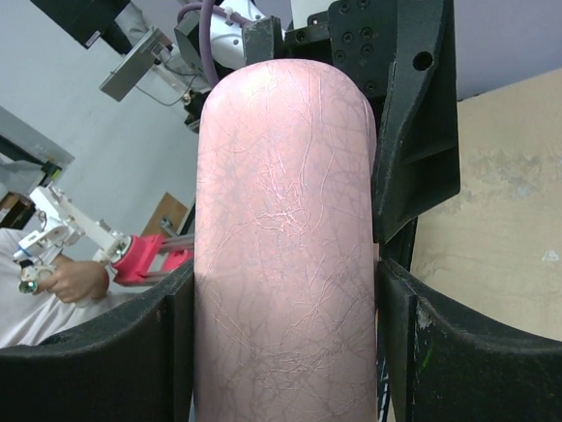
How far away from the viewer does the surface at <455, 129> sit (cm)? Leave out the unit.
17.3
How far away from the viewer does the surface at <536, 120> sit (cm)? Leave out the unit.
55.8
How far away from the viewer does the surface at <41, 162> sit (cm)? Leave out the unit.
284.9
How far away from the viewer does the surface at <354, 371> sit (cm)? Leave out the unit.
11.0
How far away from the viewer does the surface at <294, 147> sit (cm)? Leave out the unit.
11.3
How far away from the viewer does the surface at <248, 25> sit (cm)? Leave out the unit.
20.8
